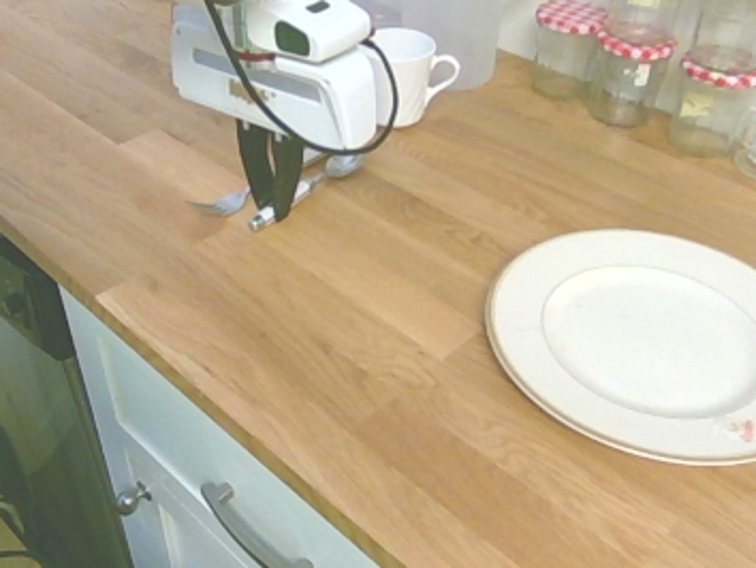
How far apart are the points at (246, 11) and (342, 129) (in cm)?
11.1
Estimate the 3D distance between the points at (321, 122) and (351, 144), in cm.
3.0
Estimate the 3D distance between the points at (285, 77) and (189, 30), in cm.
10.3
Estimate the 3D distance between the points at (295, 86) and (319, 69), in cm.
4.4
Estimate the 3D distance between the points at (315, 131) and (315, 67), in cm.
6.0
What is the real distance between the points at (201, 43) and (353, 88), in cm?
15.2
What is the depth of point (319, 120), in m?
0.66
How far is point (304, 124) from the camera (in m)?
0.67
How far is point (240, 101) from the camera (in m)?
0.70
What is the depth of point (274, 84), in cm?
67.1
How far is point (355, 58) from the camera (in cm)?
63.4
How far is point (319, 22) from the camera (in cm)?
61.2
